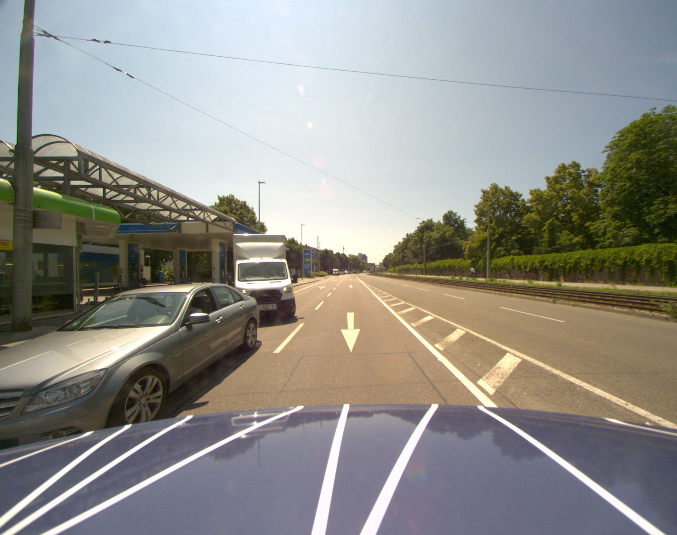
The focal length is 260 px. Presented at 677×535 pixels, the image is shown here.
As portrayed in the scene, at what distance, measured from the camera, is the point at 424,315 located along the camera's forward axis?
9.15 m

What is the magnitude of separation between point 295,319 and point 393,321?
3550mm

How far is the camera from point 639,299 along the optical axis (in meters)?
13.0

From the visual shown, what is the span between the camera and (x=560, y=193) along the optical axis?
34.4 m

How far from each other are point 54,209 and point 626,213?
35218mm

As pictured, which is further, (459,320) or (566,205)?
(566,205)

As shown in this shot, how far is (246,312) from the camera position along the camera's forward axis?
17.9 ft

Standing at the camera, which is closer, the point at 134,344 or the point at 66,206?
the point at 134,344

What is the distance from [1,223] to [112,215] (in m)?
2.59

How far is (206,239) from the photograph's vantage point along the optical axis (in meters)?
25.4

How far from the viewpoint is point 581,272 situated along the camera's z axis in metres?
23.2

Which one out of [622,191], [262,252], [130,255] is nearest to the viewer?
[262,252]

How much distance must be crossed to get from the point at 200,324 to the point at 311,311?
7330 mm

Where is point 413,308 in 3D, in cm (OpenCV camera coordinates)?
(321, 175, 1100)

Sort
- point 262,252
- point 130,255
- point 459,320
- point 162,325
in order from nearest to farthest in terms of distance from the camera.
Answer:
point 162,325, point 459,320, point 262,252, point 130,255

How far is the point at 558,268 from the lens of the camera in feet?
84.0

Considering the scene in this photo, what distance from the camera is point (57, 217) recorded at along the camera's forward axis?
24.3 ft

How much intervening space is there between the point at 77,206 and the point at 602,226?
34899 mm

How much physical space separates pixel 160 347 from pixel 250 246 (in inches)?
317

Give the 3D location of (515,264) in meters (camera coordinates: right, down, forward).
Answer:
(22.28, -0.39, 32.14)

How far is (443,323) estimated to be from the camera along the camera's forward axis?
7.83m

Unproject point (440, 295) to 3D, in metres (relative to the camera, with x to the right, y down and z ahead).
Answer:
(6.61, 1.79, 16.56)
